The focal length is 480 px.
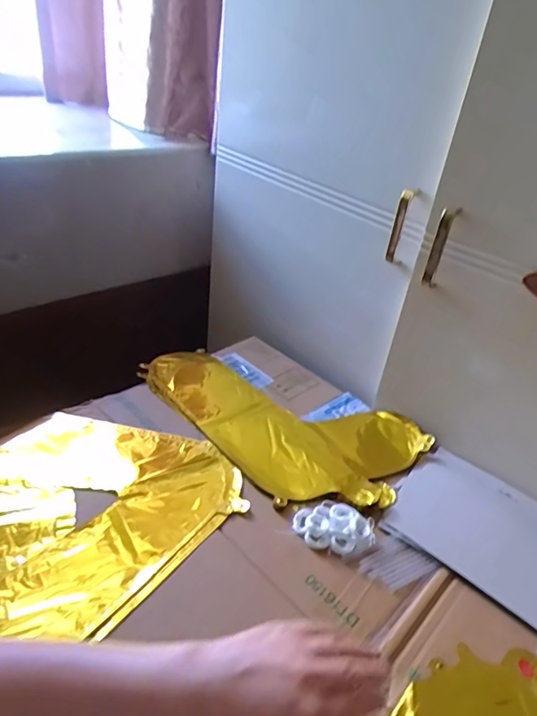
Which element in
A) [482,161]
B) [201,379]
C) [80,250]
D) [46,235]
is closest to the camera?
[482,161]

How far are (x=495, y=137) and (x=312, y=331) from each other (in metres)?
0.641

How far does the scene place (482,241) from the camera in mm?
593

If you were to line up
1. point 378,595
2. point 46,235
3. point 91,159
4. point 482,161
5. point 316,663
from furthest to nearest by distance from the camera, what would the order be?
point 46,235 → point 91,159 → point 482,161 → point 378,595 → point 316,663

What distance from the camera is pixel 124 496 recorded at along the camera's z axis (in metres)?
0.559

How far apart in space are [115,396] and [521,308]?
572 mm

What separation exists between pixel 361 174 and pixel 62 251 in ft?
2.792

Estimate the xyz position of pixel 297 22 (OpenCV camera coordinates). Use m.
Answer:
(0.063, -0.732, 1.057)

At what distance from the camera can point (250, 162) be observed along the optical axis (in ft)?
3.174

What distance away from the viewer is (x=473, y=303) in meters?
0.627

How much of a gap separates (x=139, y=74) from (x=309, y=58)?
45.7 centimetres

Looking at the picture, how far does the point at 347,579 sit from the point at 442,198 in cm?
45.1

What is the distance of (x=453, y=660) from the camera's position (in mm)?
455

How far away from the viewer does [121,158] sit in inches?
36.75

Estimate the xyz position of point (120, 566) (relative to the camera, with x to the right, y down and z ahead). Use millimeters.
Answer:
(-151, 214, 497)

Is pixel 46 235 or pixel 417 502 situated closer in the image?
pixel 417 502

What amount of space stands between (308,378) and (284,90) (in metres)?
0.748

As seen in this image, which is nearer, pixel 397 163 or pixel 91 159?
pixel 91 159

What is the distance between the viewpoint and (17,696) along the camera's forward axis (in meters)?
0.321

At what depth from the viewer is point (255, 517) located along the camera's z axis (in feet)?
1.855

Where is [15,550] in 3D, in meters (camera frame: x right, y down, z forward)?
(-0.255, 0.194, 0.489)

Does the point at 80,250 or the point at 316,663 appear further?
the point at 80,250

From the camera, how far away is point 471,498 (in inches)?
24.42
